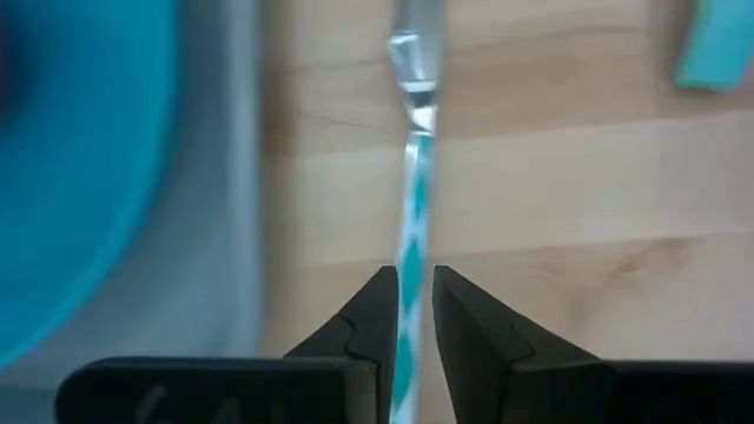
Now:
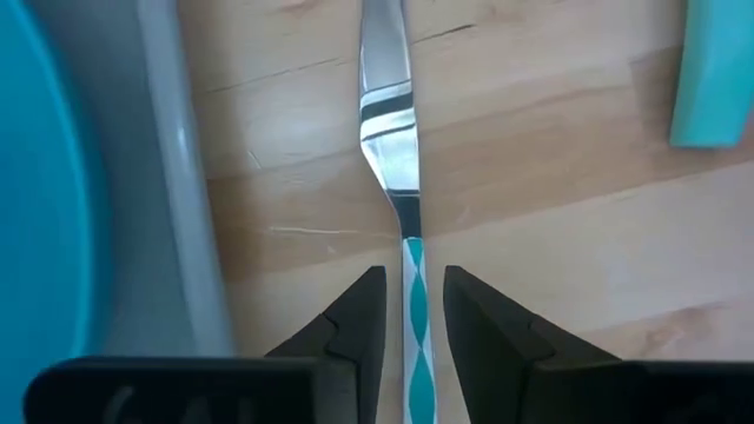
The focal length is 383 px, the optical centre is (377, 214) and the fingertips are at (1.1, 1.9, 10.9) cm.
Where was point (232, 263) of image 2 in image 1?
[270, 143]
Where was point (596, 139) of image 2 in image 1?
[605, 73]
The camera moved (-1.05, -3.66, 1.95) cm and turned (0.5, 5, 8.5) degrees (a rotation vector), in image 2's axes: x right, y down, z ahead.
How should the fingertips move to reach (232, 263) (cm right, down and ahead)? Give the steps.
Match in image 1: (270, 143)
Lens distortion: small
Corrected for the turn = (270, 143) rotated by (-0.5, -5, -8.5) degrees = (224, 164)
Shift in y = 164 − 263 = -99 px
Pixels from centre = 164 − 214 = -50 px
Depth = (focal length × move down − pixels from centre × move ahead) / shift = (383 × (-3.66) − (-50) × 1.95) / (-99) = (-1401.78 − (-97.5)) / (-99) = -1304.28 / (-99) = 13.2 cm
Right of the camera = (x − centre x) × depth / focal length = (232 − 377) × 13.2 / 383 = -5.0 cm
Down from the camera = (y − centre y) × depth / focal length = (263 − 214) × 13.2 / 383 = 1.7 cm
From the fingertips = (right, down, depth) − fingertips = (-5.0, 1.7, 13.2) − (1.1, 1.9, 10.9) = (-6.1, -0.2, 2.3) cm
Between the fingers? no
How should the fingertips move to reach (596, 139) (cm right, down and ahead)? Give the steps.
Match in image 1: (605, 73)
Lens distortion: small
Corrected for the turn = (605, 73) rotated by (-0.5, -5, -8.5) degrees = (540, 55)
Shift in y = 55 − 139 = -84 px
Pixels from centre = 55 − 214 = -159 px
Depth = (focal length × move down − pixels from centre × move ahead) / shift = (383 × (-3.66) − (-159) × 1.95) / (-84) = (-1401.78 − (-310.05)) / (-84) = -1091.73 / (-84) = 13.0 cm
Right of the camera = (x − centre x) × depth / focal length = (596 − 377) × 13.0 / 383 = 7.4 cm
Down from the camera = (y − centre y) × depth / focal length = (139 − 214) × 13.0 / 383 = -2.5 cm
From the fingertips = (right, down, depth) − fingertips = (7.4, -2.5, 13.0) − (1.1, 1.9, 10.9) = (6.3, -4.4, 2.1) cm
Between the fingers? no
